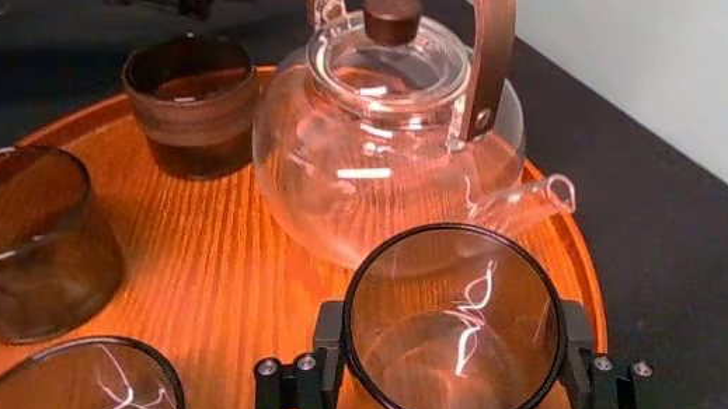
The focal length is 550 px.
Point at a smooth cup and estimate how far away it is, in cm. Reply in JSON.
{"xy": [49, 250], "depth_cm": 21.5}
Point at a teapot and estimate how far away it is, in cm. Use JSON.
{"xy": [389, 128], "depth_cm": 24.1}
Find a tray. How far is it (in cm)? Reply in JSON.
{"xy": [220, 292], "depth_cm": 26.5}
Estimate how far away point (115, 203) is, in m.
0.301
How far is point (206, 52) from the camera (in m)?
0.331
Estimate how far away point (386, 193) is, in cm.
24.4
